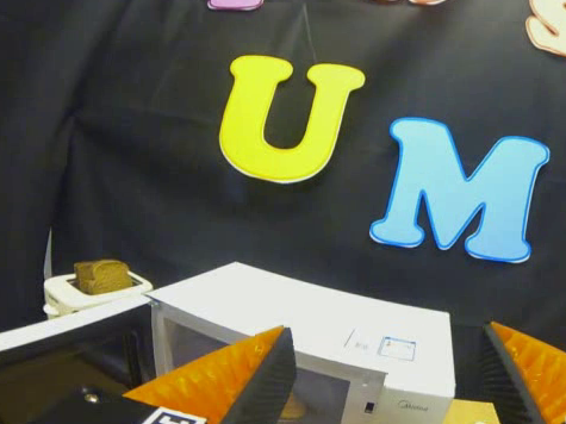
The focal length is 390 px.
The estimated depth of the microwave near (329, 355) from the camera is 40 cm.
The z-distance from the camera to the spot at (372, 19) is 75 cm.
Going straight from the spot at (143, 180) to the microwave near (329, 355) covers 69 cm.
The distance between the lens and the spot at (542, 225) is 64 cm.
The depth gap between the spot at (431, 185) and the farther spot at (143, 180) is 18 cm.
Between the spot at (76, 223) and the spot at (504, 380), the more distant from the lens is the spot at (76, 223).
